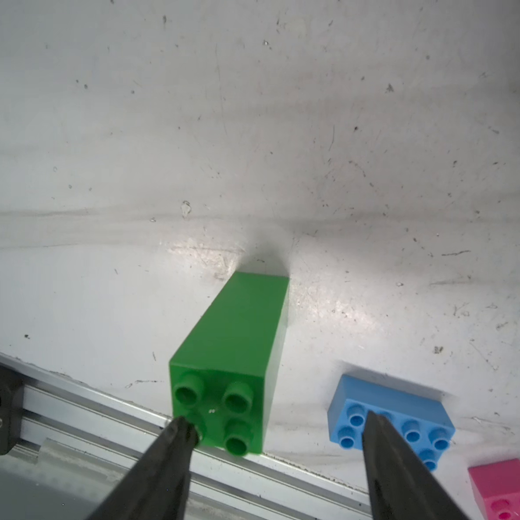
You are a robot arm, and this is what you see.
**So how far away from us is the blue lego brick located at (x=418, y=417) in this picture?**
~16.4 cm

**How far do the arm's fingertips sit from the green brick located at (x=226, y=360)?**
~2.8 cm

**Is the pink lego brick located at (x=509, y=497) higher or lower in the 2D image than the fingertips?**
Lower

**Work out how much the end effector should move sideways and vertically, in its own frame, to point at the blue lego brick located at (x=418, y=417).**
Right by 7.6 cm, then down by 5.7 cm

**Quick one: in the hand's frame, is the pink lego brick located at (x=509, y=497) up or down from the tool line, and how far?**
Down by 10.7 cm

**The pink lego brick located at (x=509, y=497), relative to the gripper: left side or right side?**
Right

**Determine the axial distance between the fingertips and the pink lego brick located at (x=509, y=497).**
~3.7 cm

